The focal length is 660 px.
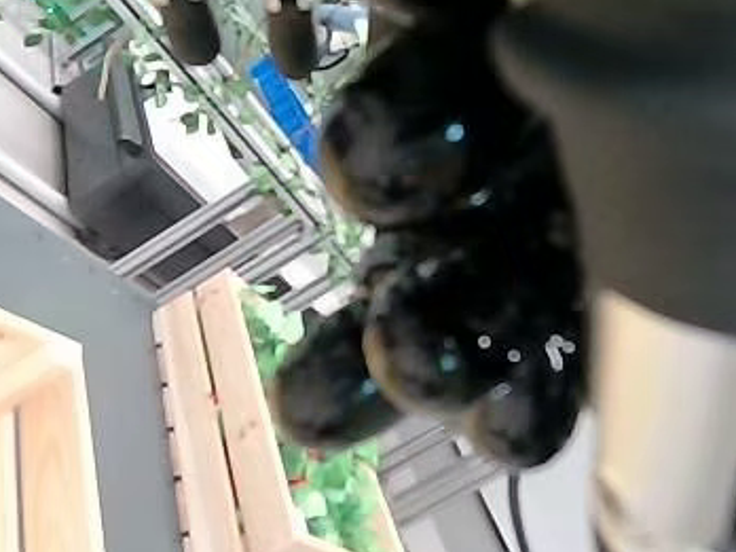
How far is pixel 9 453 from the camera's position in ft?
1.337

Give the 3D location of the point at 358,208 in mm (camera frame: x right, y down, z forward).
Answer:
(-1, -10, 100)

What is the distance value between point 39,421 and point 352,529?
42.8 centimetres

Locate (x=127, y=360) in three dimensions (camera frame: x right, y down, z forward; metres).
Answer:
(-0.273, 0.096, 0.755)

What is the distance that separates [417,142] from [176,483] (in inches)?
26.22

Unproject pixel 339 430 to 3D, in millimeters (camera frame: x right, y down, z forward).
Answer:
(-5, 25, 107)

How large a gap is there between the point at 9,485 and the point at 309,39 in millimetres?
352

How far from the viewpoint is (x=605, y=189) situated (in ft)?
0.197

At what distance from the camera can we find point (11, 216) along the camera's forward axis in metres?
0.724

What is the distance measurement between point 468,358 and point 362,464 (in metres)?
0.769

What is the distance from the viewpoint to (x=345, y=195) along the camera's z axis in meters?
0.100

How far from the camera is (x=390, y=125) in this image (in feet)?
0.302

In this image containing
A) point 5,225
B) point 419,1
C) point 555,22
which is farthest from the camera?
point 5,225

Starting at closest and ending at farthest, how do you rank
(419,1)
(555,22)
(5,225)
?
1. (555,22)
2. (419,1)
3. (5,225)

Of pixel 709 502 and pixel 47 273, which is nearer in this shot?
pixel 709 502

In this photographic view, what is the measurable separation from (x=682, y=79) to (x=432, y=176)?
0.044 m

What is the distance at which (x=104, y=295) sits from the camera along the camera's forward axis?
2.633 feet

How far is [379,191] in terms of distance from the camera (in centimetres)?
9.6

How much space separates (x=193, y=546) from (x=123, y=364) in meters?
0.223

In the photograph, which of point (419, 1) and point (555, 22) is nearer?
point (555, 22)

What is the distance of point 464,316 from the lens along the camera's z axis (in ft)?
0.304

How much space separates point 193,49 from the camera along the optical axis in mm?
161

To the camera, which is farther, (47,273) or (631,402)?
(47,273)
